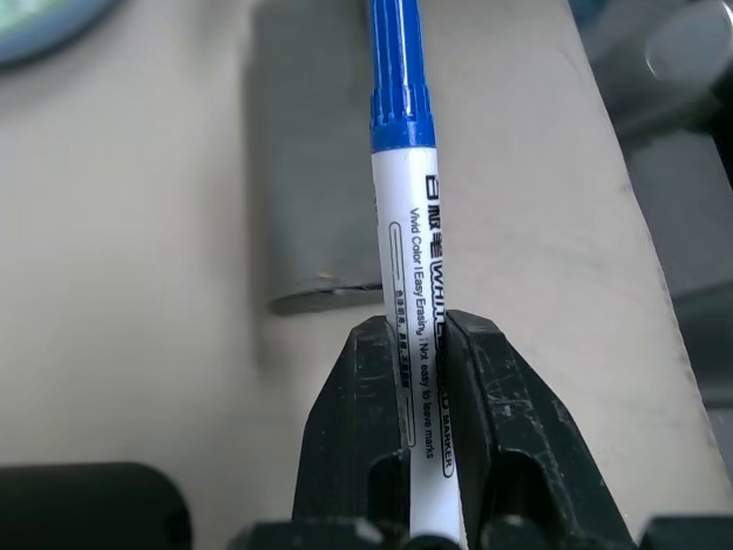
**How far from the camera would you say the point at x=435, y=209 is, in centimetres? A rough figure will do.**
About 9 cm from the camera.

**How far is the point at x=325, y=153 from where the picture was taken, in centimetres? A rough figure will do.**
Looks like 18 cm.

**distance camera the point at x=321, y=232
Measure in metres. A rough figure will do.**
It's about 0.17 m away.

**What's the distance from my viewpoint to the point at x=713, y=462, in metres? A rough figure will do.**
Roughly 0.17 m.

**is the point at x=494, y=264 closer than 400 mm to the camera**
Yes

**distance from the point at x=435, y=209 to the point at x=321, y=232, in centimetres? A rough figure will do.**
I get 8 cm.

